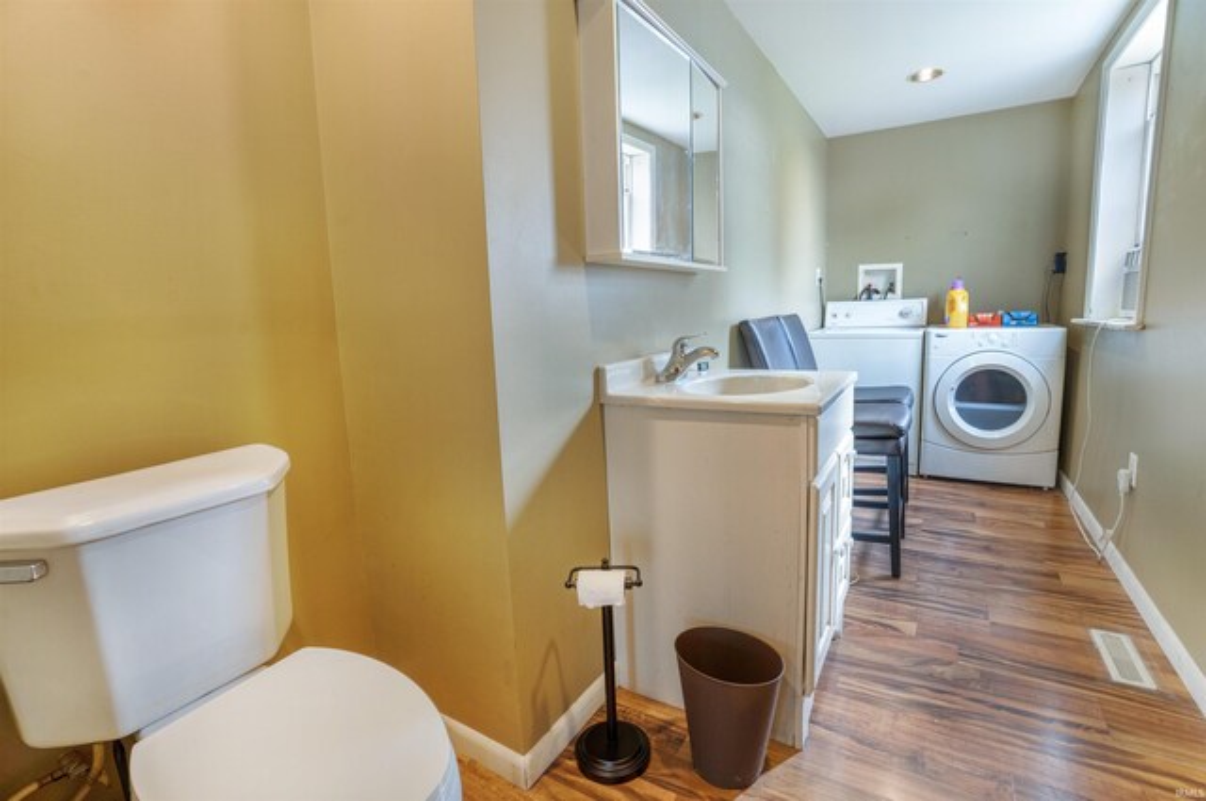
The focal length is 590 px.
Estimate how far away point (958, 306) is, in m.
3.553
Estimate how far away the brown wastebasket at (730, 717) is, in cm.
129.3
